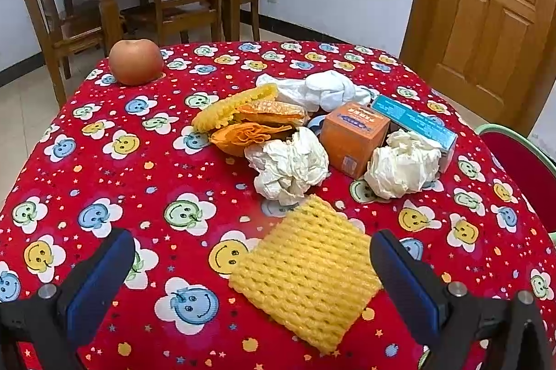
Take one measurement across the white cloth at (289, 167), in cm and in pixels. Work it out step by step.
Real size ≈ 5.8 cm
Opposite edges: (253, 181), (326, 154)
Size in pixels = √((326 - 253)² + (181 - 154)²) = 78 px
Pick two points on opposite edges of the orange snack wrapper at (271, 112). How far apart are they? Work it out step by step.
Real size ≈ 5.4 cm
Opposite edges: (236, 109), (307, 115)
Size in pixels = √((307 - 236)² + (115 - 109)²) = 71 px
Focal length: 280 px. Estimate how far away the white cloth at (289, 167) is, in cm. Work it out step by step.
Distance = focal length × real size / size in pixels = 280 × 5.8 / 78 = 20.8 cm
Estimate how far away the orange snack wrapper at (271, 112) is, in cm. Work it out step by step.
Distance = focal length × real size / size in pixels = 280 × 5.4 / 71 = 21.3 cm
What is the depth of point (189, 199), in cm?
21.1
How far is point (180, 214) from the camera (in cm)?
19.9
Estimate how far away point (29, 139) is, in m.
1.127
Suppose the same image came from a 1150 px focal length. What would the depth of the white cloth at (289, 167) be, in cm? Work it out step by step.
Distance = focal length × real size / size in pixels = 1150 × 5.8 / 78 = 85.5 cm
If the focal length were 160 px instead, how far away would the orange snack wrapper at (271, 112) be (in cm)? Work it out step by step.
Distance = focal length × real size / size in pixels = 160 × 5.4 / 71 = 12.2 cm
